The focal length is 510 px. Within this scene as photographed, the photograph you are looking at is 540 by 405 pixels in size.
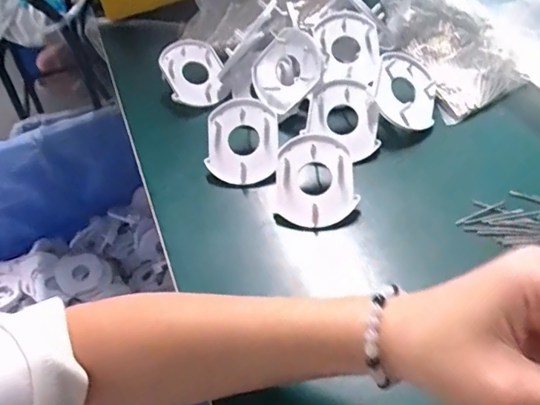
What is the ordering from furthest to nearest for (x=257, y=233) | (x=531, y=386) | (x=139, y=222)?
(x=139, y=222), (x=257, y=233), (x=531, y=386)

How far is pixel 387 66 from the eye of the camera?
1.407 feet

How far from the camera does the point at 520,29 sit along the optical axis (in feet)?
1.436

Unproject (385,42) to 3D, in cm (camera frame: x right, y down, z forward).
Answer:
(11.3, -15.6, 49.5)

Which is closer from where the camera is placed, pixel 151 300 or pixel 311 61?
pixel 151 300

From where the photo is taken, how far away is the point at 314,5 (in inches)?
21.10

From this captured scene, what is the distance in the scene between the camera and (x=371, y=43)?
0.460 metres

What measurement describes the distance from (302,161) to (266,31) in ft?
0.526

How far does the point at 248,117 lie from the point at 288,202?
0.083 m

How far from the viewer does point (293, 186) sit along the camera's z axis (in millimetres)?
382

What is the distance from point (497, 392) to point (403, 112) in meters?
0.279

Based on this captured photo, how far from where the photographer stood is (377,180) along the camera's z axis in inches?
15.68

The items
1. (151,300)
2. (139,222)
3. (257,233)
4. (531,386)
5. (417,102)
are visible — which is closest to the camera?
(531,386)

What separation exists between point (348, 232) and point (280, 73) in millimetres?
167

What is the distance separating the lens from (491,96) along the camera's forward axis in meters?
0.441

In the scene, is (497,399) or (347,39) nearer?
(497,399)

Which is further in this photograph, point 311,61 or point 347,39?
point 347,39

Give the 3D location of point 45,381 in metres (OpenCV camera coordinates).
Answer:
(-0.114, 0.091, 0.256)

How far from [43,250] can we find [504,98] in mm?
703

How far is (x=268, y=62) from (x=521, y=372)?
1.137 ft

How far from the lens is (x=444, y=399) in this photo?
0.188 metres

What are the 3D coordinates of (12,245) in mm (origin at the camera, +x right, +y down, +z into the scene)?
(-424, 70, 831)

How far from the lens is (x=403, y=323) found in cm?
20.9
